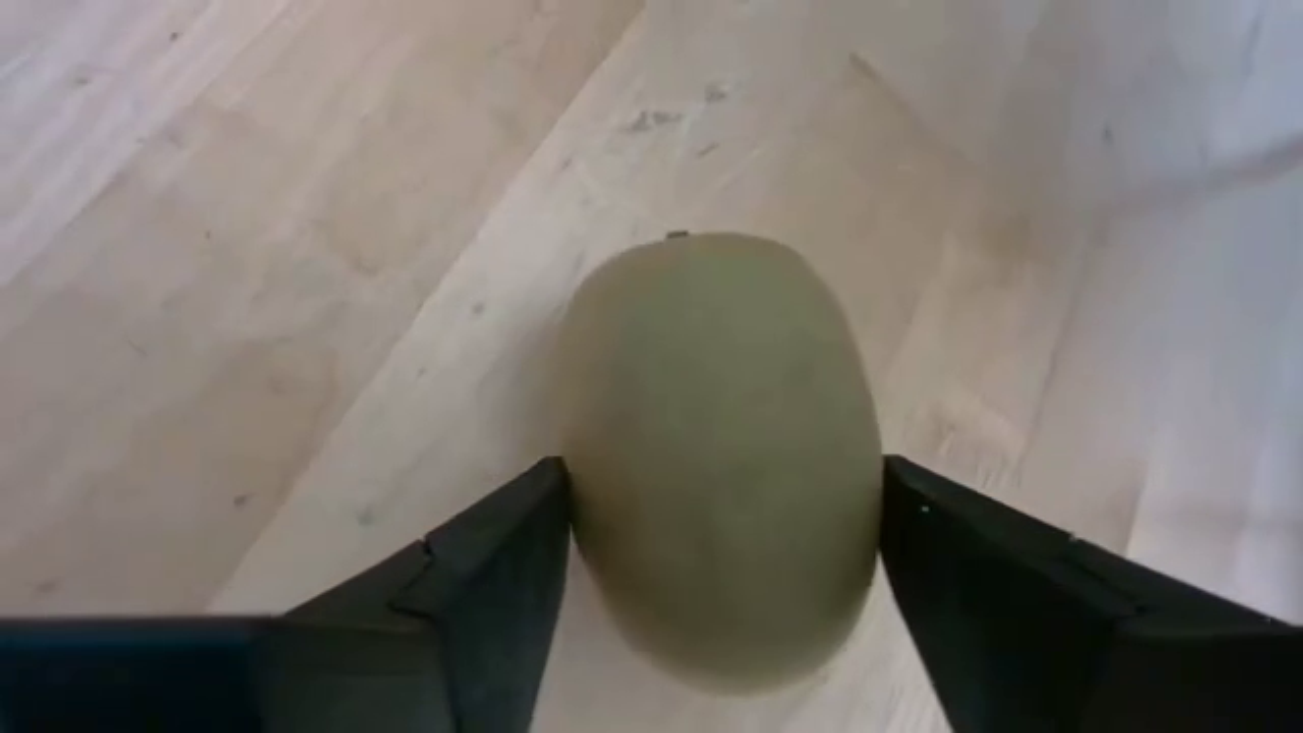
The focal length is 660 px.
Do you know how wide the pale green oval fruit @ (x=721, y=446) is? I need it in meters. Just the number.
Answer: 0.047
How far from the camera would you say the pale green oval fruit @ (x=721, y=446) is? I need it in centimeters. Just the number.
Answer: 8.9
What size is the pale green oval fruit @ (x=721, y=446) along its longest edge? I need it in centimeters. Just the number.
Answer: 6.7
